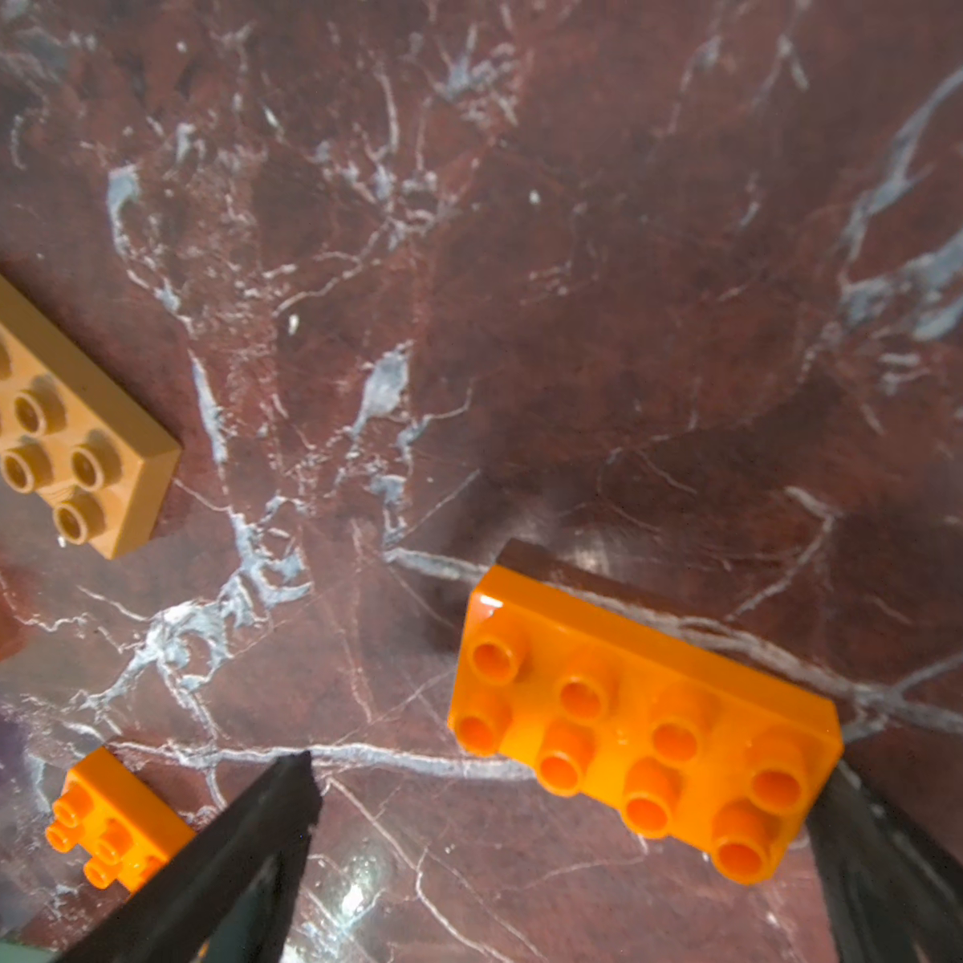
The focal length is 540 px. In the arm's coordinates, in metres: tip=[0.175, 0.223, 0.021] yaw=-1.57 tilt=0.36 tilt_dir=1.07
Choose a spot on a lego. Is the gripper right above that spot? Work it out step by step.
Lego: at (26, 392)
Spot straight below the gripper: (560, 780)
Gap right in the picture ≈ -0.115 m
Gap up in the picture ≈ 0.058 m
Picture right, in the arm's axes = (cos(yaw), sin(yaw)) = (cos(-1.57), sin(-1.57)) = (0.001, -1.000)
Picture up, in the arm's axes = (-sin(yaw), cos(yaw)) = (1.000, 0.001)
Move = gap right × picture right + gap up × picture up = -0.115 × (0.001, -1.000) + 0.058 × (1.000, 0.001) = (0.058, 0.115) m
Target = tip + move = (0.175, 0.223) + (0.058, 0.115) = (0.233, 0.338) m
Distance to move = √(0.058² + 0.115²) = 0.129 m
Lined up (within 0.02 m)? 0.129 ≥ 0.02, so no
